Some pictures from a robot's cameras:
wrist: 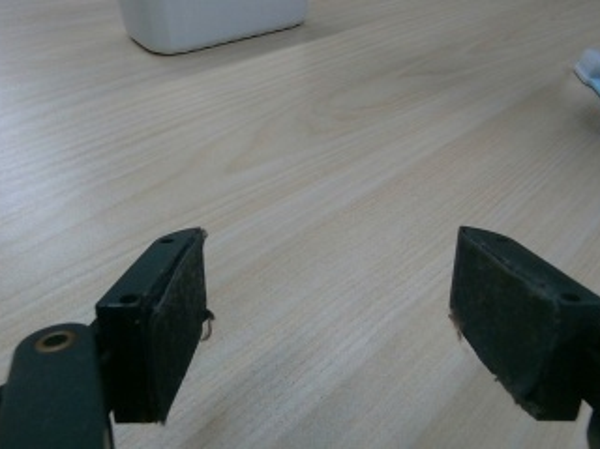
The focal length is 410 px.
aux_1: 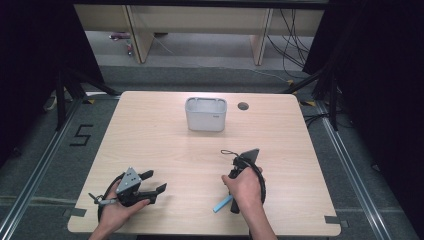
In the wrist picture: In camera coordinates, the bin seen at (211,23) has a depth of 28 cm.
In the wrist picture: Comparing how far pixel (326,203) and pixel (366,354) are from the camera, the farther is pixel (326,203).
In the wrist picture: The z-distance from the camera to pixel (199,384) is 12 cm.
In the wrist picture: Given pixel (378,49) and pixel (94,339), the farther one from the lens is pixel (378,49).
